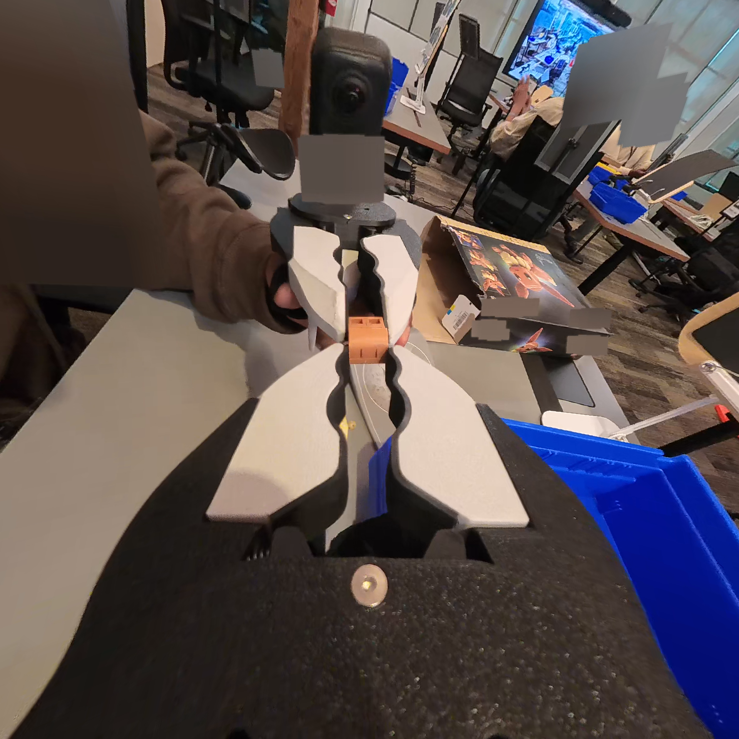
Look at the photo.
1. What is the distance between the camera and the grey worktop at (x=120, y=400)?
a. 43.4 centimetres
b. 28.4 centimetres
b
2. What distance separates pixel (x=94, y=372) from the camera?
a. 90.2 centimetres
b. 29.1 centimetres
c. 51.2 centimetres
b
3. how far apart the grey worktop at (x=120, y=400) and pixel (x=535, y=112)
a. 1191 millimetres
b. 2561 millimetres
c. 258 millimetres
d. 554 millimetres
b
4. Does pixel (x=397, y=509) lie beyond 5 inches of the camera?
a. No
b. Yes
a
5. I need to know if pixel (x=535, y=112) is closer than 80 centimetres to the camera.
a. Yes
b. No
b
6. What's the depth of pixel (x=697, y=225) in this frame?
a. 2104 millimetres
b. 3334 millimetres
b
